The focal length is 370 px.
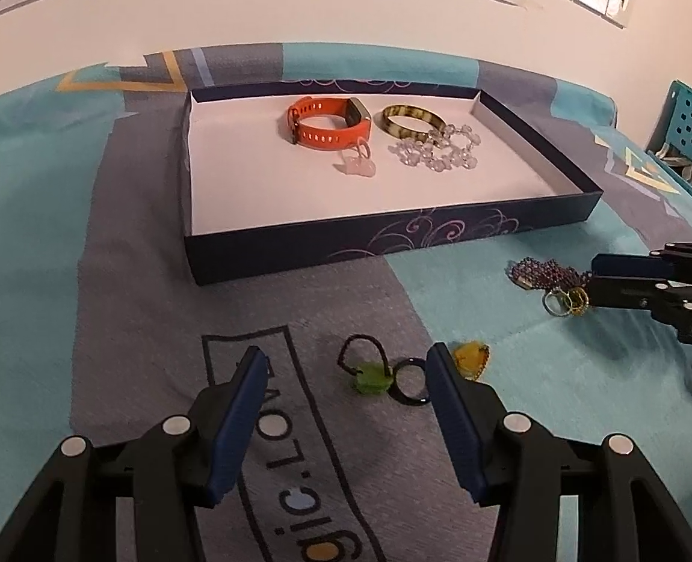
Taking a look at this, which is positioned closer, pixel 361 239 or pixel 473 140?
pixel 361 239

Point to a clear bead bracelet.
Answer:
(434,150)

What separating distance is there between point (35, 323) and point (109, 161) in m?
0.14

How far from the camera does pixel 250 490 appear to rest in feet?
0.38

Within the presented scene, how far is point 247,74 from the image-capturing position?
32.3cm

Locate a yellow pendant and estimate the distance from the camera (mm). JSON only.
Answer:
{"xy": [472, 357], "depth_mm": 156}

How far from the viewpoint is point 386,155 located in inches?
10.57

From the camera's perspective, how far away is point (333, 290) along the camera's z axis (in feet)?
0.60

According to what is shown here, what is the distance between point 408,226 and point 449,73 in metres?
0.32

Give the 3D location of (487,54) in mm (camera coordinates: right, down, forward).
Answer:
(193, -303, 405)

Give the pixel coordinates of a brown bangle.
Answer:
[411,119]

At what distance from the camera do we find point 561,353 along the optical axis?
0.566ft

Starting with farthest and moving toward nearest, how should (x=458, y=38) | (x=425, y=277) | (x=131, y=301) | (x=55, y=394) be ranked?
(x=458, y=38), (x=425, y=277), (x=131, y=301), (x=55, y=394)

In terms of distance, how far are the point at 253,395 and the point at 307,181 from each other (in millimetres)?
165

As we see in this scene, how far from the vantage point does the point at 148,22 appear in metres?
0.26

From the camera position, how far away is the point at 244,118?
0.28 metres

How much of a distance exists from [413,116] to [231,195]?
0.20 meters

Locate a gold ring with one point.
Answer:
(576, 300)

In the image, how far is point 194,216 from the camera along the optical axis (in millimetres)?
199

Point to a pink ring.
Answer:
[356,163]

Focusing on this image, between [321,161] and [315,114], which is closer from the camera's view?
[321,161]

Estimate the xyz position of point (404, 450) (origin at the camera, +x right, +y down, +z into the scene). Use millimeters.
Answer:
(23, 67, 134)

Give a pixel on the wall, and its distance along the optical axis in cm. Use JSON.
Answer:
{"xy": [221, 6], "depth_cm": 27.6}
